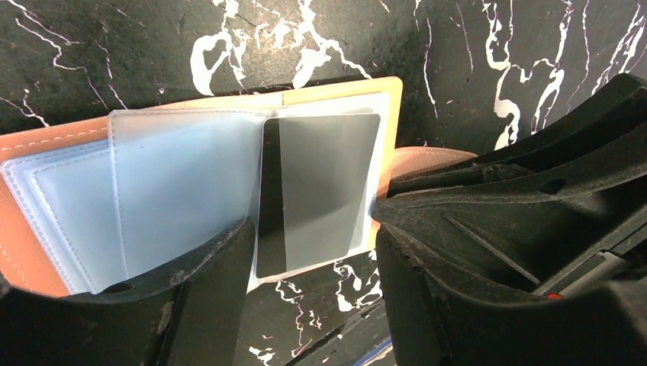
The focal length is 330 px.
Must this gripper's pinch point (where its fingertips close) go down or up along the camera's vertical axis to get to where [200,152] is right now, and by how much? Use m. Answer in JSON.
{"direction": "up", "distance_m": 0.031}

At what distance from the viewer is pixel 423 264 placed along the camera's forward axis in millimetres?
93

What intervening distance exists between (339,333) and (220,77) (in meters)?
0.214

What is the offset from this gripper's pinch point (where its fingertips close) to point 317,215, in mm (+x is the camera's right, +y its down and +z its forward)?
(2, -3, 14)

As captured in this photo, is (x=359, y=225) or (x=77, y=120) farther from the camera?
(x=359, y=225)

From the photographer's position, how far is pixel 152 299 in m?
0.061

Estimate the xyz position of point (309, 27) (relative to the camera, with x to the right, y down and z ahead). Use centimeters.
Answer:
(-0.3, -6.0, 12.3)

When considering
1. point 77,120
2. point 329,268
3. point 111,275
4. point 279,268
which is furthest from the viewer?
point 329,268

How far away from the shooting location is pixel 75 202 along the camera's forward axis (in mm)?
112

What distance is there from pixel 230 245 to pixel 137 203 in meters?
0.041

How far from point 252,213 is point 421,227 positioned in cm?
8.4

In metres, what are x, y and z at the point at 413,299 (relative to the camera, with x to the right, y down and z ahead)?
(0.026, 0.031, 0.089)

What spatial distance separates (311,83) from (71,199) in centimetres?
9.7

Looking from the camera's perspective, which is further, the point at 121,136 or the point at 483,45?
the point at 483,45

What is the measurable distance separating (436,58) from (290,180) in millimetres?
93

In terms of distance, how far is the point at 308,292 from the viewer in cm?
20.8

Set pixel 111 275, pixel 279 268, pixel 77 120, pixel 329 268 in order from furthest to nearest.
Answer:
pixel 329 268 → pixel 279 268 → pixel 111 275 → pixel 77 120

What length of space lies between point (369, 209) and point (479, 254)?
0.190 feet

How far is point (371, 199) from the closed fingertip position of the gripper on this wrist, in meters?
0.043

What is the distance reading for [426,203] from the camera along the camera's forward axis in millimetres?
157

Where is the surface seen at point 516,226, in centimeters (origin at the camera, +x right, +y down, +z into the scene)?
(8.8, 1.8, 14.5)

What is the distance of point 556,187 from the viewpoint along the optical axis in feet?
0.406

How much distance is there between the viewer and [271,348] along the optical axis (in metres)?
0.220

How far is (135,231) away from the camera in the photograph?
12.6 centimetres

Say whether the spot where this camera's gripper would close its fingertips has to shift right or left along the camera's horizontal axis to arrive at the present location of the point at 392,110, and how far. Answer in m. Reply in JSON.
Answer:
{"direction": "right", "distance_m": 0.039}

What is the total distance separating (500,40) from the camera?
17.4cm

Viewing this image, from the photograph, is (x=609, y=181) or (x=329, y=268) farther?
(x=329, y=268)
